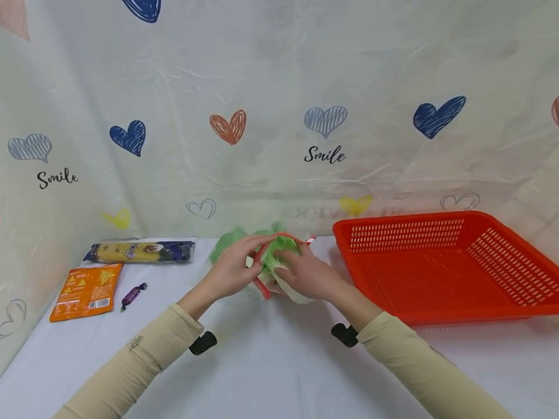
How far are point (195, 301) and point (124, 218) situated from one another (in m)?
0.446

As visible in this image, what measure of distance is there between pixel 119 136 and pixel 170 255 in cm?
32.7

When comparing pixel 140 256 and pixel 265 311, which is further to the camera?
pixel 140 256

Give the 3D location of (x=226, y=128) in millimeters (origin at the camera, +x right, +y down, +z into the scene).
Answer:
(-110, -186, 560)

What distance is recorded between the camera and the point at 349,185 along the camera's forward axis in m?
0.670

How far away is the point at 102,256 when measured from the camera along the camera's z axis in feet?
2.139

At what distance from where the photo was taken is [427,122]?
1.866 ft

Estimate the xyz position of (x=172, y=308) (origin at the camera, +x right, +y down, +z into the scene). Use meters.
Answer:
(-0.149, 0.153, 0.363)

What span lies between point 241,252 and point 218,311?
9.00 inches

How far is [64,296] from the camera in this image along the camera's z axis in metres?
0.565

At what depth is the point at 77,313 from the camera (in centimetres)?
54.0

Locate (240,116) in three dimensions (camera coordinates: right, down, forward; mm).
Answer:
(-80, -208, 547)

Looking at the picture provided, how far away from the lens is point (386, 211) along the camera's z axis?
722 mm

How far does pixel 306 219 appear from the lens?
0.742 meters

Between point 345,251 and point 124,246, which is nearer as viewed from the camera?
point 345,251

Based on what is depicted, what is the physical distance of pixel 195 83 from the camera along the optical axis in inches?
19.49

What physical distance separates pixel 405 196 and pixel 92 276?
77.8 centimetres

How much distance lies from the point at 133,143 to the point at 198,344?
0.459 metres

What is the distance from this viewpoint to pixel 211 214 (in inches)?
28.24

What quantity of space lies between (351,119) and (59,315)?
0.758 metres

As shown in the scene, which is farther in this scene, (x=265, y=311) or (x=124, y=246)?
(x=124, y=246)
